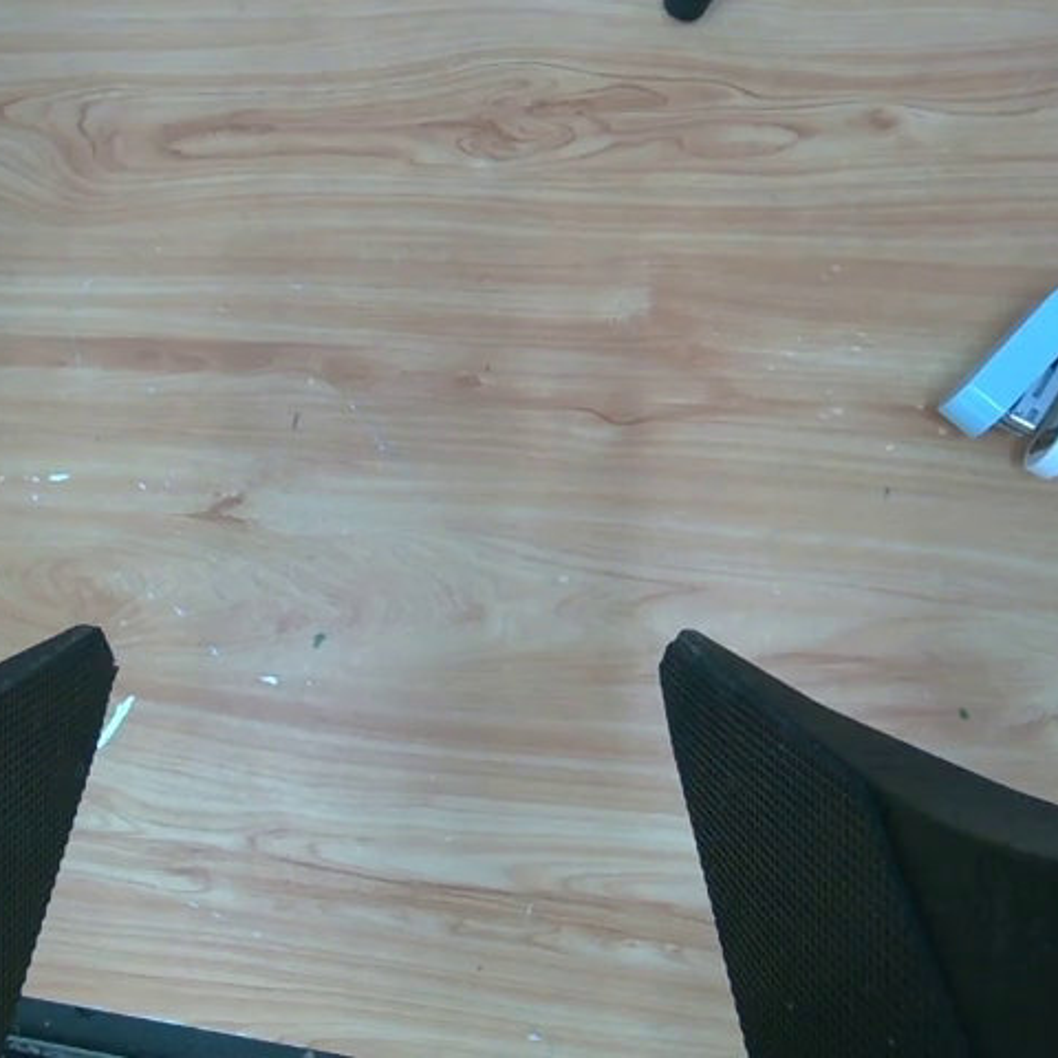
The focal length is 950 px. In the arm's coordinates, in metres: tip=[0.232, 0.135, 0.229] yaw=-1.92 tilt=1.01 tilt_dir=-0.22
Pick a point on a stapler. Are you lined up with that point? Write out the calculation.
Stapler: pixel (1054, 378)
Spot straight below the gripper: (513, 646)
Gap right in the image ~ 0.185 m
Gap up in the image ~ 0.091 m
Image right, in the arm's axes = (cos(yaw), sin(yaw)) = (cos(-1.92), sin(-1.92)) = (-0.342, -0.940)
Image up, in the arm's axes = (-sin(yaw), cos(yaw)) = (0.940, -0.342)
Move = gap right * image right + gap up * image up = 0.185 * (-0.342, -0.940) + 0.091 * (0.940, -0.342) = (0.022, -0.205) m
Goal = tip + move = (0.232, 0.135) + (0.022, -0.205) = (0.254, -0.070) m
Distance to move = sqrt(0.022**2 + (-0.205)**2) = 0.206 m
Lined up (within 0.02 m)? 0.206 >= 0.02, so no
